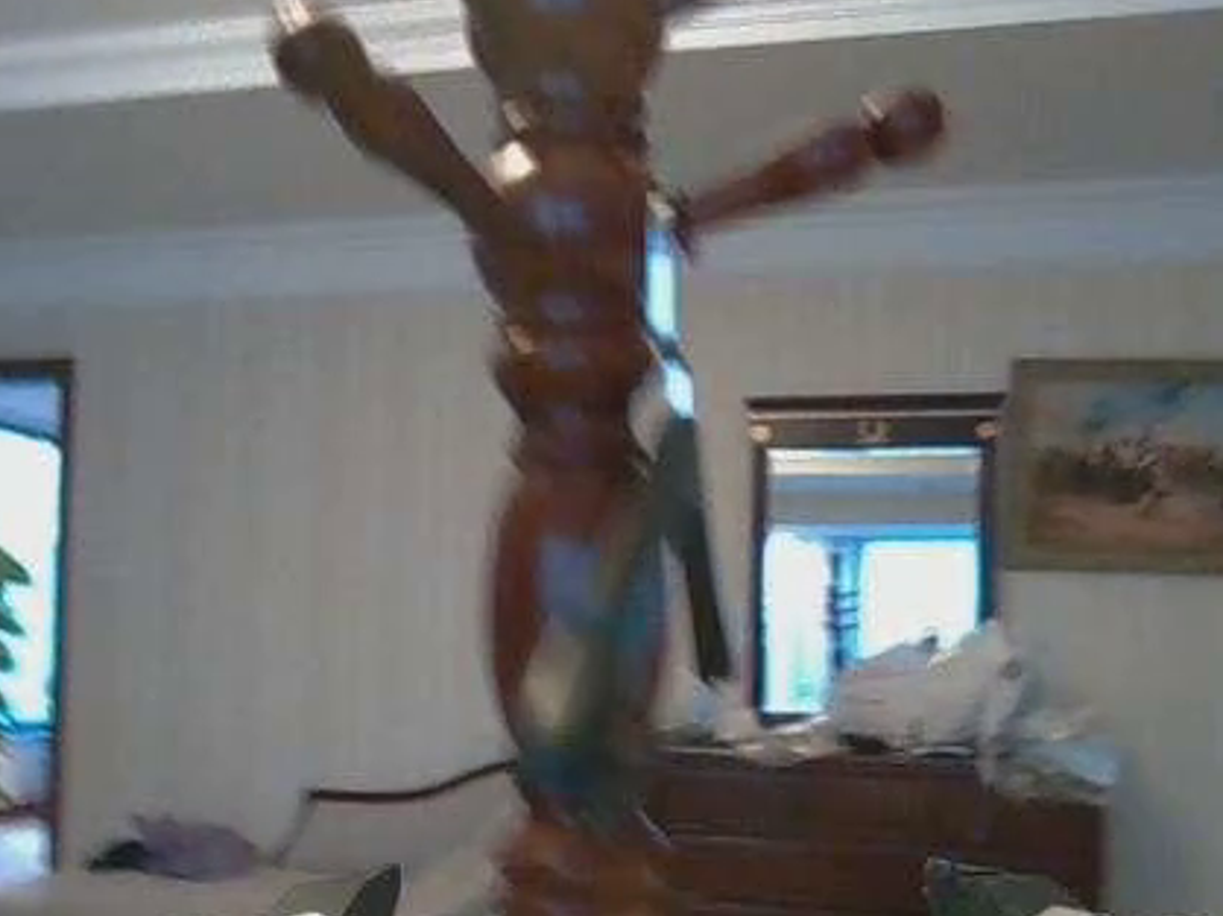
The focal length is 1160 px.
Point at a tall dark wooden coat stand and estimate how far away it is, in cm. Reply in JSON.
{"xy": [577, 463], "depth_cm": 48.2}
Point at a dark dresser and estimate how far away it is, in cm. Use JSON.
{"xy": [879, 853], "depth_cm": 295.0}
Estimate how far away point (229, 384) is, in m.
3.90
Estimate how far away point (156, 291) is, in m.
3.97
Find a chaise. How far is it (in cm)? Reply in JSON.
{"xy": [165, 902], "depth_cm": 321.5}
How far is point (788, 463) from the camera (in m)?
3.48
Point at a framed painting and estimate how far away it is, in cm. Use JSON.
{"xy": [1157, 469], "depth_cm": 330.7}
